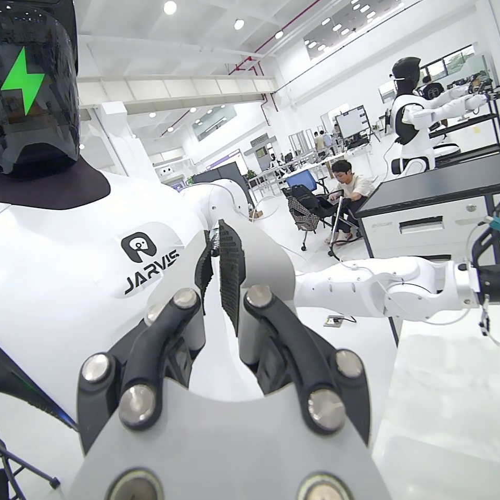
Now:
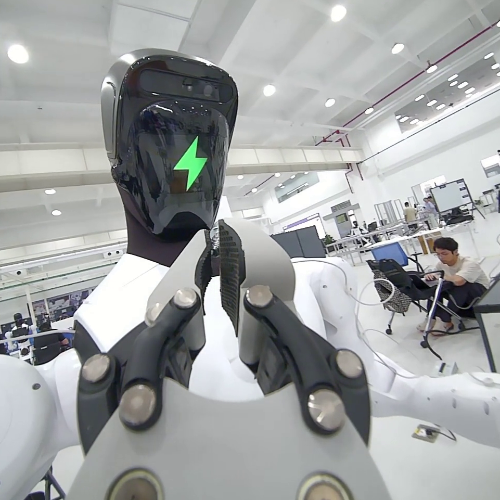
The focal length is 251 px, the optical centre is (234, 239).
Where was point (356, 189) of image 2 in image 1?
[272, 121]
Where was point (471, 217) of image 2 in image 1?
[367, 141]
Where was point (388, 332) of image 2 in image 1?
[303, 249]
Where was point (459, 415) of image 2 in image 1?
[335, 297]
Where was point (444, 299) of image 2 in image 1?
[345, 214]
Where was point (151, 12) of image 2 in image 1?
out of view
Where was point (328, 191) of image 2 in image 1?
[246, 125]
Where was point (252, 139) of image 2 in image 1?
[159, 68]
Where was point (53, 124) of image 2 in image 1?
out of view
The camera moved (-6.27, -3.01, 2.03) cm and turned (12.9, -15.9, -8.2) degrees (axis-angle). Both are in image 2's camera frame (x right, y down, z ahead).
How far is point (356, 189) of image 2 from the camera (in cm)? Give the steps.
Same point in image 1: (272, 121)
Lens distortion: small
With the camera's turn undone = (272, 121) rotated by (-12.9, 15.9, 8.2) degrees = (356, 189)
Shift in x = 356 - 356 = 0 px, too small to triangulate
Depth by eye ≈ 590.6 cm
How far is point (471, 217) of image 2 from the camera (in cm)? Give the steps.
Same point in image 1: (367, 141)
Lens distortion: too large to triangulate
Depth by eye ≈ 315.0 cm
